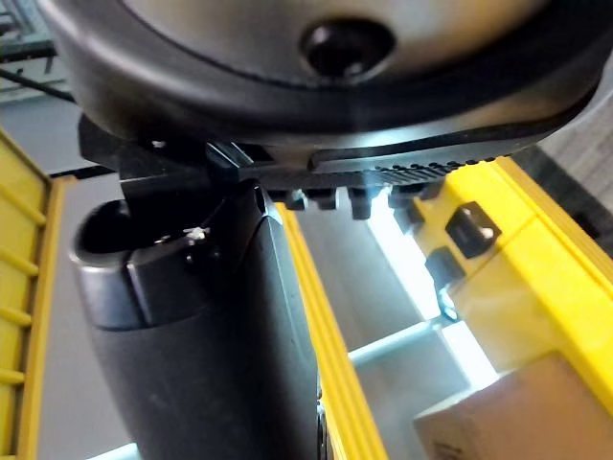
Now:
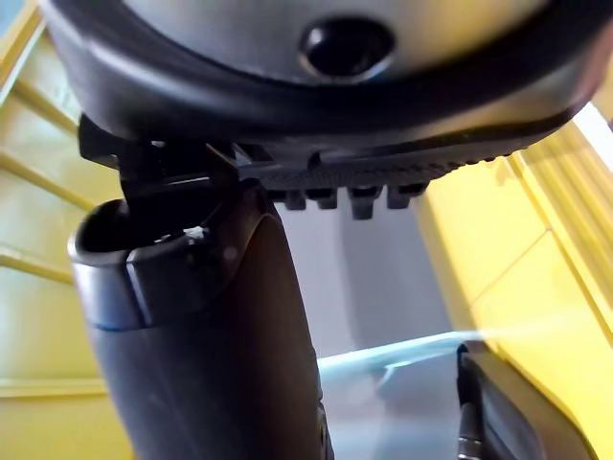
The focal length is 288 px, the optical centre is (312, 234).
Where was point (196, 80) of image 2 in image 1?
on the gripper
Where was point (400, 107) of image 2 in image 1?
on the gripper
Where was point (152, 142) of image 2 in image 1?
on the gripper
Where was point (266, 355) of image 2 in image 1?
on the gripper
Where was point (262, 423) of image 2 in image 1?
on the gripper
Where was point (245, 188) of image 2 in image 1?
on the gripper
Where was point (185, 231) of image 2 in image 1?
on the gripper
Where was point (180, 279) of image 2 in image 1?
on the gripper
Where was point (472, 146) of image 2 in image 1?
on the gripper
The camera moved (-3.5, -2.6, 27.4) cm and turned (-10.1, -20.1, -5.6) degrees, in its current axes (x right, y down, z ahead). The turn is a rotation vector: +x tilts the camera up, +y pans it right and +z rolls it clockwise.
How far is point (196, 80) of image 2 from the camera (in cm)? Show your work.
In image 1: it moves with the camera, so can't triangulate
Estimated depth ~ 4.8 cm
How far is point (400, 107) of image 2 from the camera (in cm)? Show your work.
In image 1: it moves with the camera, so can't triangulate
Estimated depth ~ 5.3 cm
